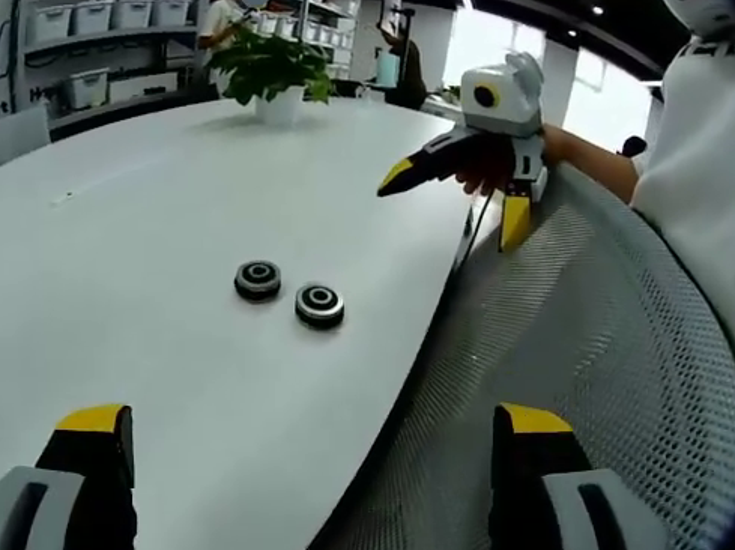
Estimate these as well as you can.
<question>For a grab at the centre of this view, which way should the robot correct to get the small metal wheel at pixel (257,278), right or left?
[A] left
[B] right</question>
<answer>A</answer>
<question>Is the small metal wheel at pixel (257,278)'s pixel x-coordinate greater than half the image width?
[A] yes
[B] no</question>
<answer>B</answer>
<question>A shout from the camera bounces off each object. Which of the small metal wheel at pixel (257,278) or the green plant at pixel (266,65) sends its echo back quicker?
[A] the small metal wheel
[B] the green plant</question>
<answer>A</answer>
